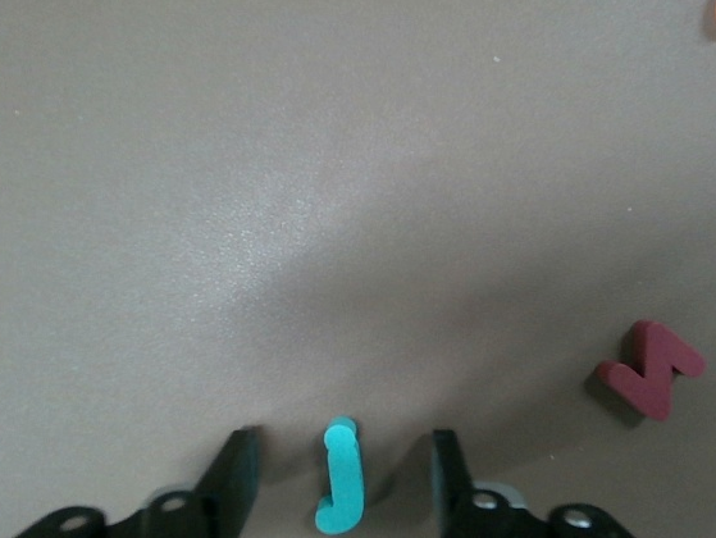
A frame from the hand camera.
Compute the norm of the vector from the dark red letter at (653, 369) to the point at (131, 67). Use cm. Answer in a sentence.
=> Taking depth into account, the dark red letter at (653, 369) and the point at (131, 67) are 18.8 cm apart.
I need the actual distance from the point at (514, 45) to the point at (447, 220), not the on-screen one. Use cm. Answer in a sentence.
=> The point at (447, 220) lies at a distance from the point at (514, 45) of about 5.9 cm.
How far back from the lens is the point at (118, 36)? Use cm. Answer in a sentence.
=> The camera is separated from the point at (118, 36) by 15.8 cm.
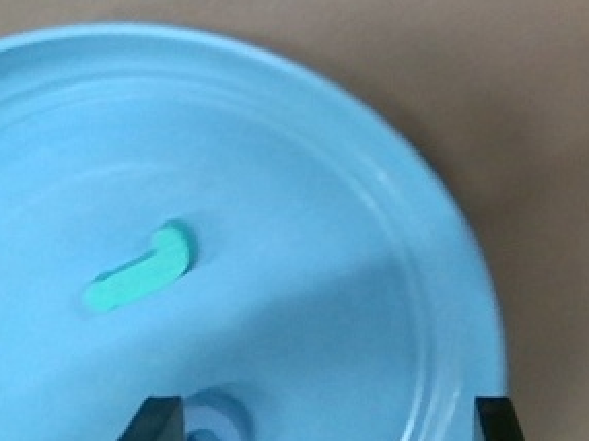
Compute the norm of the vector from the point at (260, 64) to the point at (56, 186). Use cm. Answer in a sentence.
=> Taking depth into account, the point at (260, 64) and the point at (56, 186) are 7.1 cm apart.
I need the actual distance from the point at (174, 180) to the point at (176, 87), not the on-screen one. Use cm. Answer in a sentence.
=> The point at (176, 87) lies at a distance from the point at (174, 180) of about 2.7 cm.
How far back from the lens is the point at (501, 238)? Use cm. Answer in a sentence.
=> The camera is separated from the point at (501, 238) by 23.4 cm.
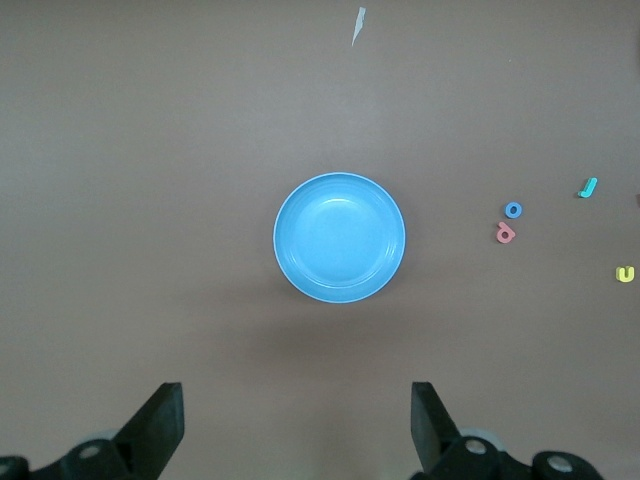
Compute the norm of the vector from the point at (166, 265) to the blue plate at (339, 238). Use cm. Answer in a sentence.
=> Taking depth into account, the point at (166, 265) and the blue plate at (339, 238) are 27.6 cm apart.
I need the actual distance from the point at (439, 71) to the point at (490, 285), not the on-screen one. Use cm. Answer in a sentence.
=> The point at (490, 285) lies at a distance from the point at (439, 71) of about 33.7 cm.
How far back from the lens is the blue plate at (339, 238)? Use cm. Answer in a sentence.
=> The camera is separated from the blue plate at (339, 238) by 59.9 cm.
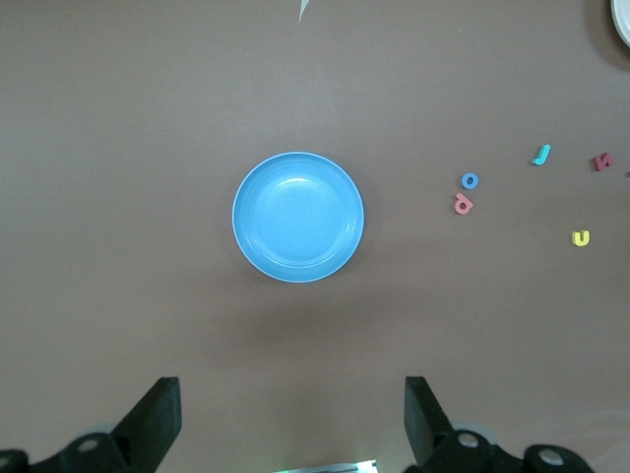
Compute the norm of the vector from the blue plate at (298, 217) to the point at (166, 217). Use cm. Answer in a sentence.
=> Taking depth into account, the blue plate at (298, 217) and the point at (166, 217) are 20.4 cm apart.
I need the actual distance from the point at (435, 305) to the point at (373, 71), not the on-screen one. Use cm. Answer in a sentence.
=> The point at (373, 71) lies at a distance from the point at (435, 305) of about 38.0 cm.
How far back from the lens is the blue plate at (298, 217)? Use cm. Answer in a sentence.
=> The camera is separated from the blue plate at (298, 217) by 59.0 cm.
